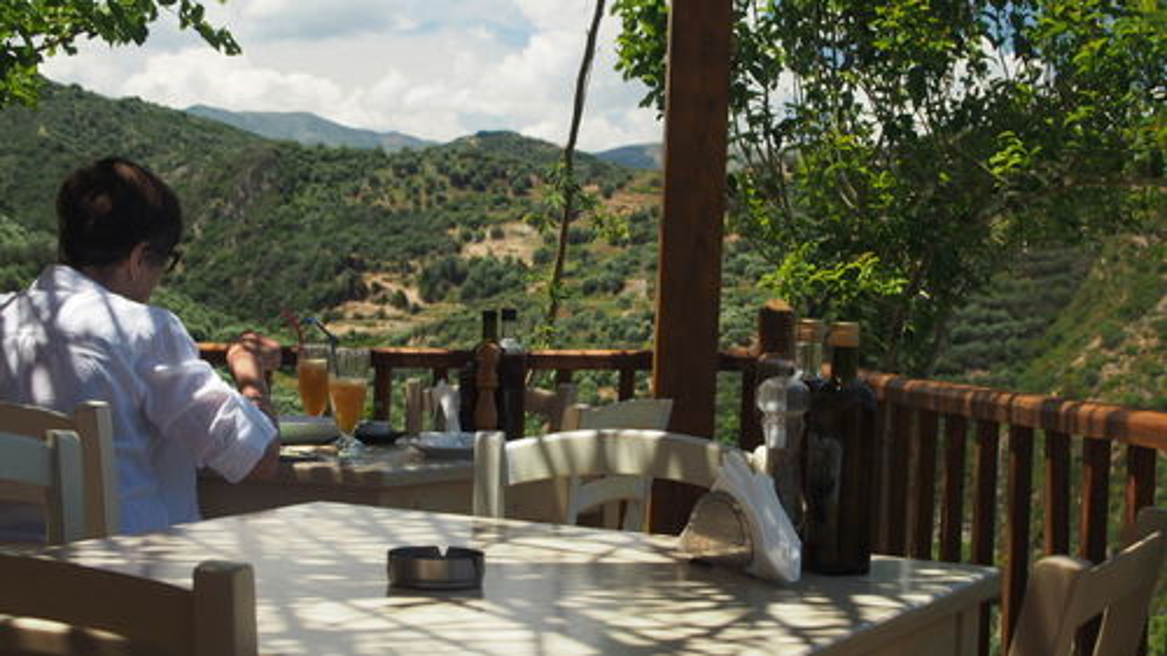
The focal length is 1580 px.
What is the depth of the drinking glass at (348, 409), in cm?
334.0
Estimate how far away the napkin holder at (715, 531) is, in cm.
186.4
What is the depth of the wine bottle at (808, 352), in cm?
185.3
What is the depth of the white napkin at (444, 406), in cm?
341.4
